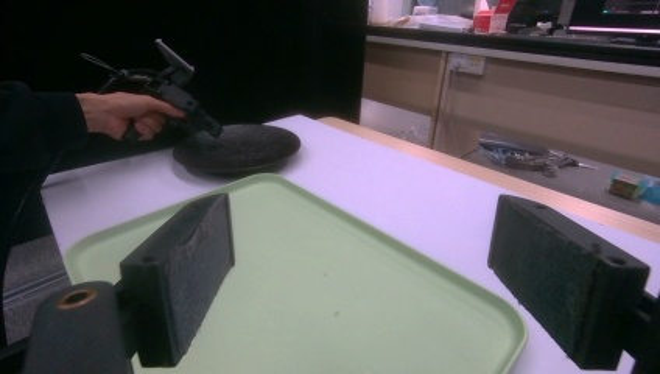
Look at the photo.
Q: Estimate how far from the lens the plate located at (237, 147) is. Tell me briefly.
A: About 59.8cm from the camera.
Q: Estimate how far from the lens the tray located at (327, 287) is. Tell me briefly.
A: About 31.5cm from the camera.
Q: Estimate how far from the lens pixel (114, 147) is. Tell me briefly.
A: About 61.9cm from the camera.
Q: Estimate how far from the lens pixel (638, 198) is. Tell me briefly.
A: About 170.6cm from the camera.
